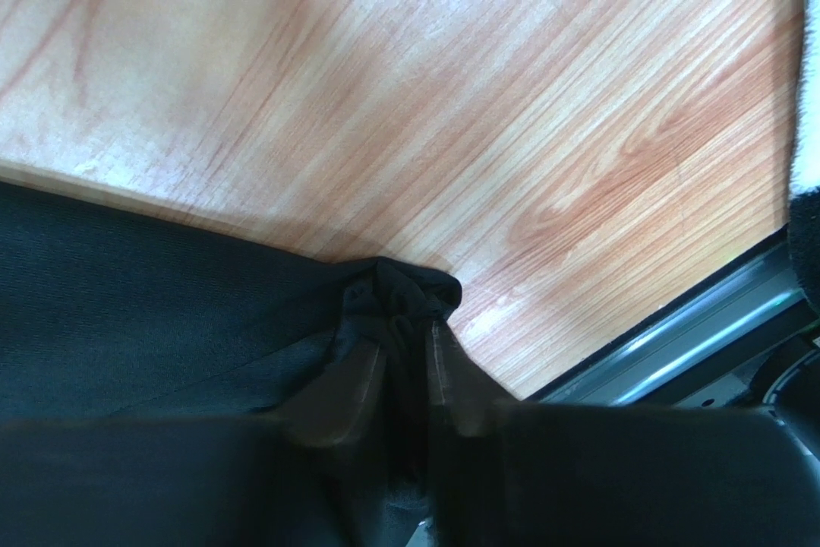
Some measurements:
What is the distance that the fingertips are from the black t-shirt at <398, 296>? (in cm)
1.5 cm
